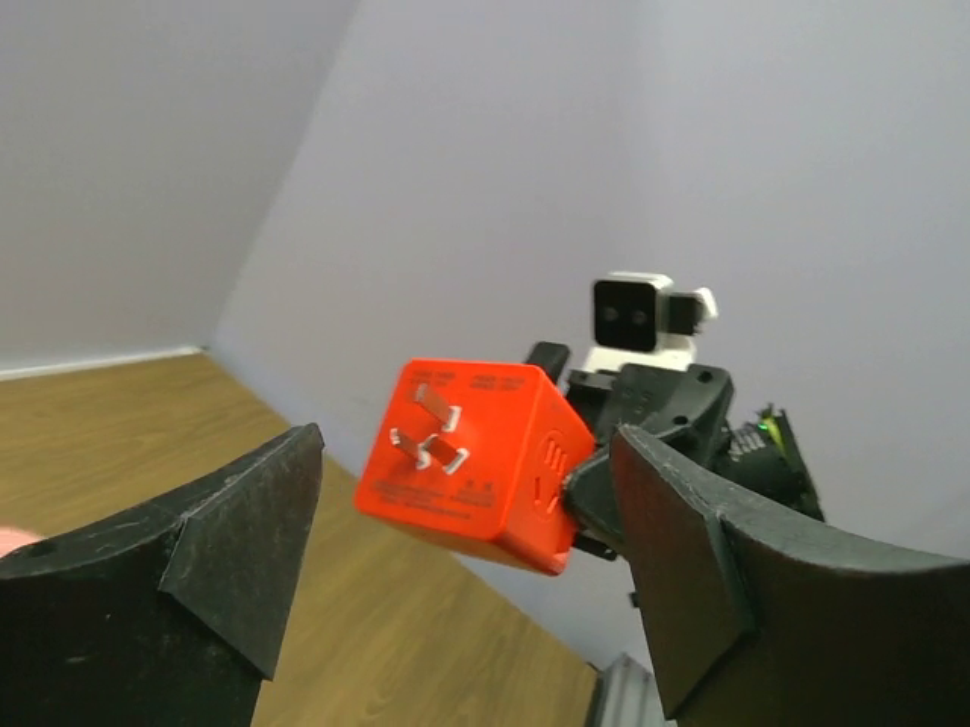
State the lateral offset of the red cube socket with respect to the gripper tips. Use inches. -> About 0.1 in right.
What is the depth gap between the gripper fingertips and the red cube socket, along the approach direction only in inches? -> Around 0.9 in forward.
